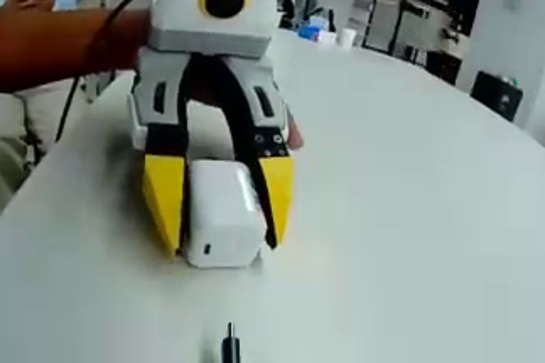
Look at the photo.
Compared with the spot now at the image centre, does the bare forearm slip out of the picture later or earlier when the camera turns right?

earlier

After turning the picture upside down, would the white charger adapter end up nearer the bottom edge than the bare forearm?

no

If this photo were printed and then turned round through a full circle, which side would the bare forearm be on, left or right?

left

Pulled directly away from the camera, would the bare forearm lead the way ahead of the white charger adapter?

yes

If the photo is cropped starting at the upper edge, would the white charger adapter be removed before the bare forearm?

no

